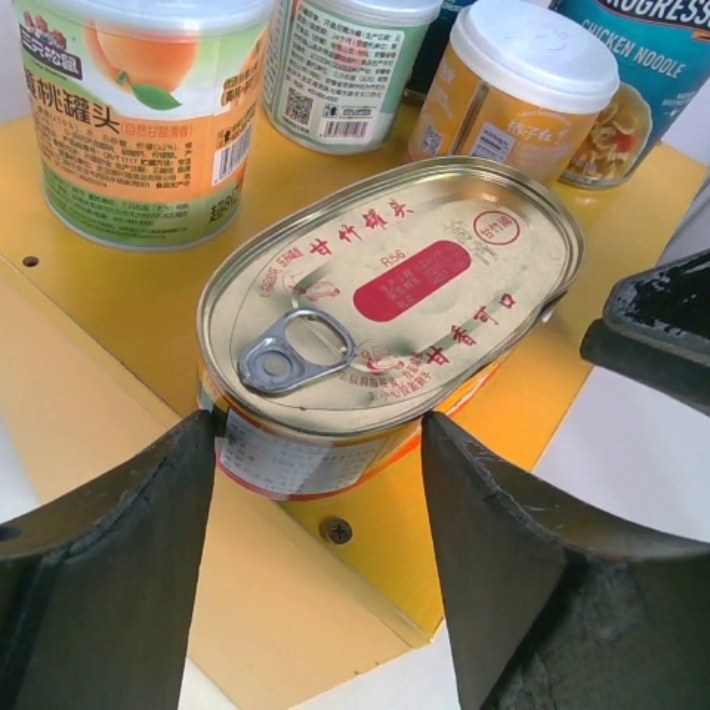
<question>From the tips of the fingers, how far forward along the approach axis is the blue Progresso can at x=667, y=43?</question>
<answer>That'd be 176 millimeters.</answer>
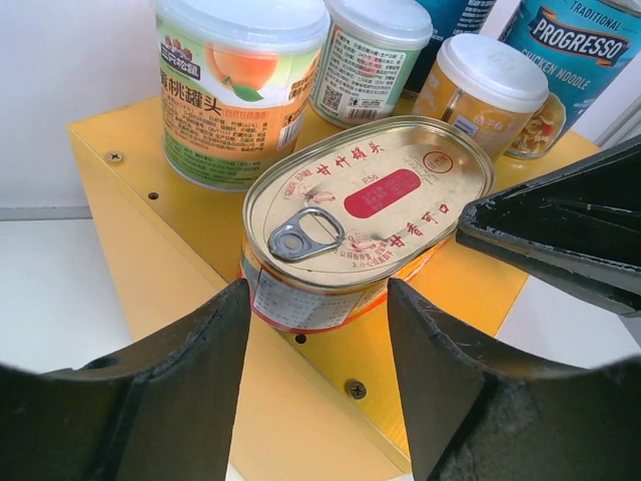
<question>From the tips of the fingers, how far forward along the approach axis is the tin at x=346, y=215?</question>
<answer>That'd be 31 millimeters.</answer>
